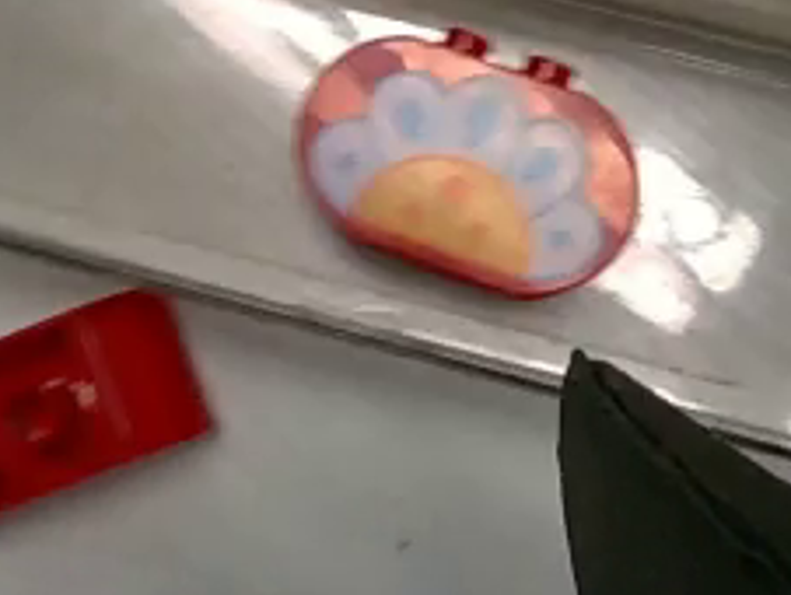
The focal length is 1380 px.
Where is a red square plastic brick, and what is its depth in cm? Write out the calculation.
Position in the image: (85, 393)
Opposite edges: (20, 335), (77, 482)
Size in the image = √((77 - 20)² + (482 - 335)²) = 158 px
Real size ≈ 3.0 cm
Depth = focal length · real size / size in the image = 1380 · 3.0 / 158 = 26.2 cm
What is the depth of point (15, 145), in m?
0.28
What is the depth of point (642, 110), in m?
0.26
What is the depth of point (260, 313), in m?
0.27
